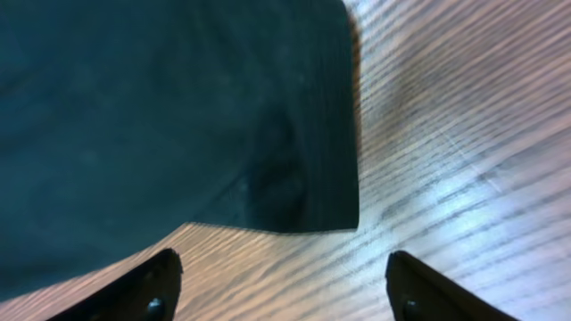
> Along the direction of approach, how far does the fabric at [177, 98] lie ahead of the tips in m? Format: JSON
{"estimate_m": 0.074}
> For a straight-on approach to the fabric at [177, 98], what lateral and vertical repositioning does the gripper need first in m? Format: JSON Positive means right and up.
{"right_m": -0.054, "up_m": 0.038}
